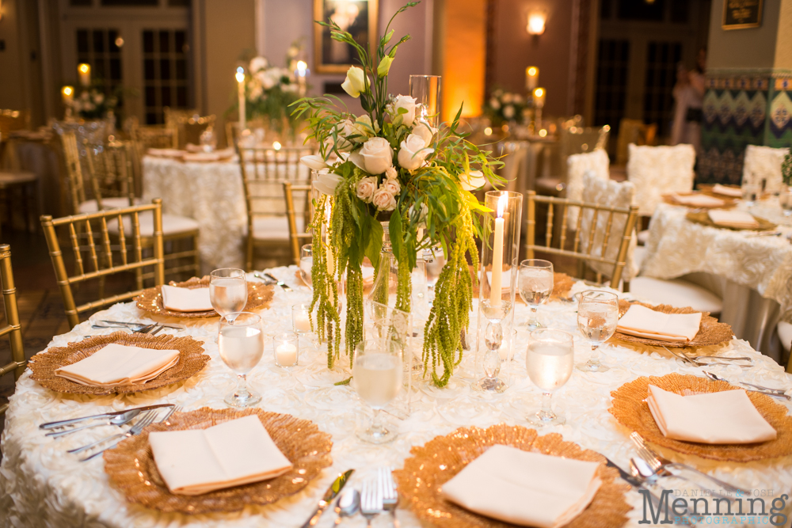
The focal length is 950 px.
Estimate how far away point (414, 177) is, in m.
1.66
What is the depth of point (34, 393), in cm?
163.1
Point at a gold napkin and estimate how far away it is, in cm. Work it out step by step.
Position in the image: (217, 456)
Opposite edges: (155, 461), (282, 453)
Span in the image = √((282 − 155)² + (461 − 453)²) = 127 px
Physical span ≈ 18.7 cm
Depth = focal length × physical span ÷ span in the image = 950 × 18.7 ÷ 127 = 139.9 cm
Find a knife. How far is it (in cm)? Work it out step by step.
Position in the image: (100, 416)
Opposite edges: (39, 427), (172, 404)
Span in the image = √((172 − 39)² + (427 − 404)²) = 135 px
Physical span ≈ 21.7 cm
Depth = focal length × physical span ÷ span in the image = 950 × 21.7 ÷ 135 = 152.7 cm
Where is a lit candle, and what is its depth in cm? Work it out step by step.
Position in the image: (498, 252)
Opposite edges: (493, 306), (504, 191)
Span in the image = √((504 − 493)² + (306 − 191)²) = 116 px
Physical span ≈ 20.8 cm
Depth = focal length × physical span ÷ span in the image = 950 × 20.8 ÷ 116 = 170.3 cm
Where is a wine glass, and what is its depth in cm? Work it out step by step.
Position in the image: (378, 384)
Opposite edges: (377, 443), (378, 339)
Span in the image = √((378 − 377)² + (443 − 339)²) = 104 px
Physical span ≈ 15.6 cm
Depth = focal length × physical span ÷ span in the image = 950 × 15.6 ÷ 104 = 142.5 cm
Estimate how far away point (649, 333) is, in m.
1.92
